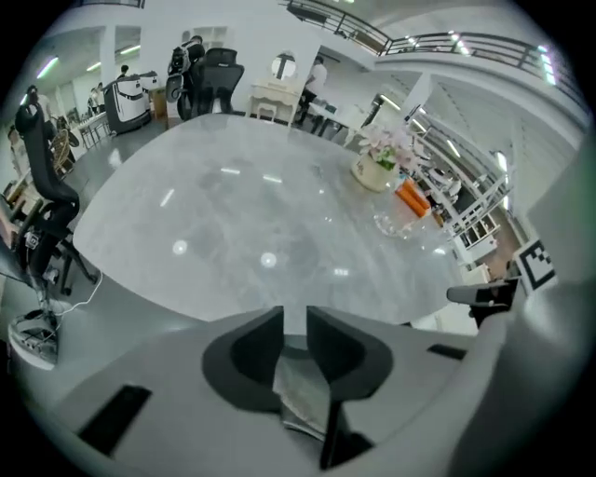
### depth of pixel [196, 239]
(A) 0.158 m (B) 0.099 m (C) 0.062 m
(A) 0.158 m

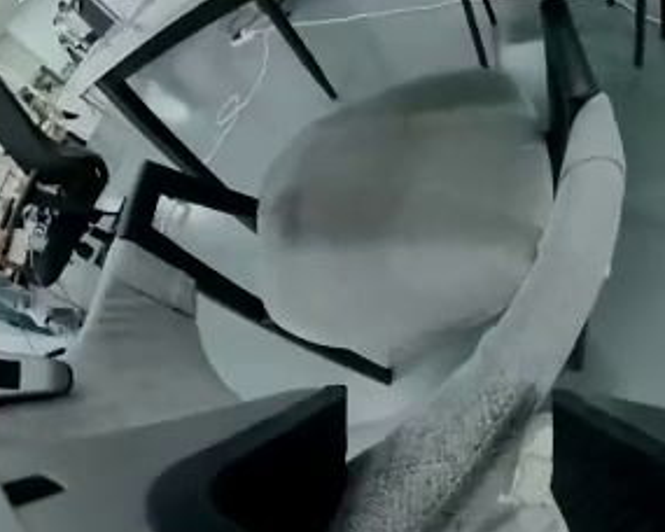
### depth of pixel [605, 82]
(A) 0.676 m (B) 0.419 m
(A) 0.676 m

